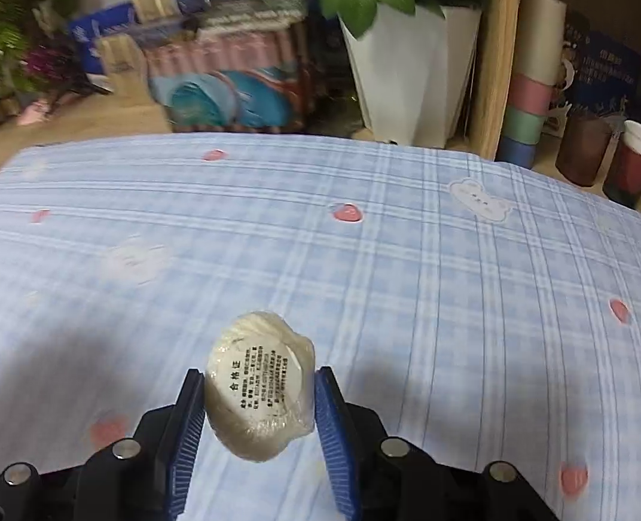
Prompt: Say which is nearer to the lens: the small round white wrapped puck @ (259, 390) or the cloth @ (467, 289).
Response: The small round white wrapped puck.

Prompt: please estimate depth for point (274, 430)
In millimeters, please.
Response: 107 millimeters.

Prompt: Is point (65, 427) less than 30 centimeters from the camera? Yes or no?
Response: Yes.

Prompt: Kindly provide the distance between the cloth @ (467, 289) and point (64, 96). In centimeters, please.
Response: 101.1 centimeters.

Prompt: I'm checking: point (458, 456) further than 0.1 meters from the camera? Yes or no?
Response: Yes.

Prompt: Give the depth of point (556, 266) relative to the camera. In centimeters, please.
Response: 27.7 centimeters.

